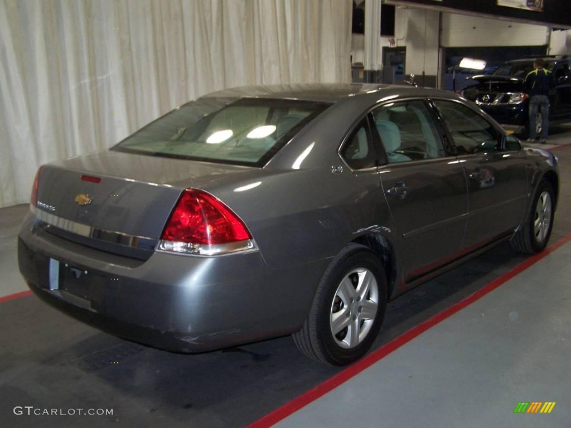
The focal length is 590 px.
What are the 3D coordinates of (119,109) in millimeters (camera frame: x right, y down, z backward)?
(-2165, -1364, -7676)

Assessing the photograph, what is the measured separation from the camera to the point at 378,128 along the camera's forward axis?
3.50 m

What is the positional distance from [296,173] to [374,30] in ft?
23.3

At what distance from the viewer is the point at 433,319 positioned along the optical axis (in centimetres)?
389

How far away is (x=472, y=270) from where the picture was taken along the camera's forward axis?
192 inches

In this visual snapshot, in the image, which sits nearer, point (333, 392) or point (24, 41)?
point (333, 392)

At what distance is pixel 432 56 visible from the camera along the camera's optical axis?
21.8m

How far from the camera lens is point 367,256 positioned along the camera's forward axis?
3209 mm

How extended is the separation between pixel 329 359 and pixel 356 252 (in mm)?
583

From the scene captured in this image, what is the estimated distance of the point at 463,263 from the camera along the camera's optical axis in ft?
13.7

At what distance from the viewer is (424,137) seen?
12.7ft

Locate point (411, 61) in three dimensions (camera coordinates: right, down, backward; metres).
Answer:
(4.75, -5.78, -22.20)

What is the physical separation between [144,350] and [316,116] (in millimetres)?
1696

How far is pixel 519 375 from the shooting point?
10.3 ft

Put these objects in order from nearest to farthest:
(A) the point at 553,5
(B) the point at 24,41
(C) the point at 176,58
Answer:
1. (B) the point at 24,41
2. (C) the point at 176,58
3. (A) the point at 553,5

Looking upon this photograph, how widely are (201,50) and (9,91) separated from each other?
2.91 m

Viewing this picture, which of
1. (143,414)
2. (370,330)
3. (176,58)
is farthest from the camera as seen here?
(176,58)

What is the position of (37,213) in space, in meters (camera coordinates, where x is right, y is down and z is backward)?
(-1.33, 0.00, -3.15)

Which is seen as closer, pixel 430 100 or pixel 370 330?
pixel 370 330

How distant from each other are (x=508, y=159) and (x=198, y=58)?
5.35 m

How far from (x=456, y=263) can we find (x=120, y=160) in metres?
2.37

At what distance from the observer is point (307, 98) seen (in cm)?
356

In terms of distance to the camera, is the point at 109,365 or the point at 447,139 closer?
the point at 109,365
